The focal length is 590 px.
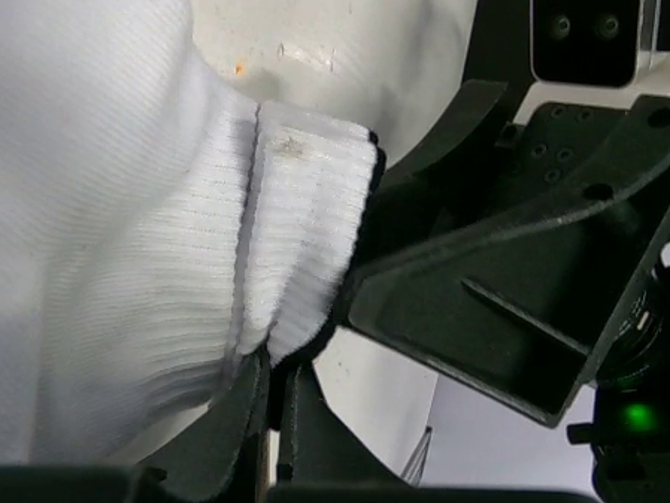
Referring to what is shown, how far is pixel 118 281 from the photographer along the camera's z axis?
108mm

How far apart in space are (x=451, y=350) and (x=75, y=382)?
89 mm

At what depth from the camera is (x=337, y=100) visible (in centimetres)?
20.1

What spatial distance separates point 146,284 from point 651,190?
0.135 metres

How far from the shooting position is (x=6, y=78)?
0.078m

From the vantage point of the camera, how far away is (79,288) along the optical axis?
100mm

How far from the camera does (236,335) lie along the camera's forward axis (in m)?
0.138

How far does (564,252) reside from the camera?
16.1cm

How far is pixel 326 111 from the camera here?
0.633 feet

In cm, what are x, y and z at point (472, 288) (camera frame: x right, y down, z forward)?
(3.4, 0.9, 14.6)

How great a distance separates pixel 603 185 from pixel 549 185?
36 millimetres

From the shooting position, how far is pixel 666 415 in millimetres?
245

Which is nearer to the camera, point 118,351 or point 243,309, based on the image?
point 118,351

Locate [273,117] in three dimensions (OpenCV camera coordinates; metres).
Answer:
(-0.014, -0.030, 0.134)

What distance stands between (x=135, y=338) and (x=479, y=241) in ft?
0.272

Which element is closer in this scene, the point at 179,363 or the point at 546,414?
the point at 179,363

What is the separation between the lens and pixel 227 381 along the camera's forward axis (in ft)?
0.464

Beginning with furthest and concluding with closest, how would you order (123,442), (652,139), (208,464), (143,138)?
(652,139) → (123,442) → (143,138) → (208,464)

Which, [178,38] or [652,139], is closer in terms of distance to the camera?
[178,38]

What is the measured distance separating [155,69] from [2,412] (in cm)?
6.0

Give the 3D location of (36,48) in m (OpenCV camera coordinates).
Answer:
(-0.041, -0.028, 0.080)

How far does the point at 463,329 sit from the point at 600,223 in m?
0.049

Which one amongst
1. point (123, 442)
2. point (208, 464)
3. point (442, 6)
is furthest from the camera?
point (442, 6)
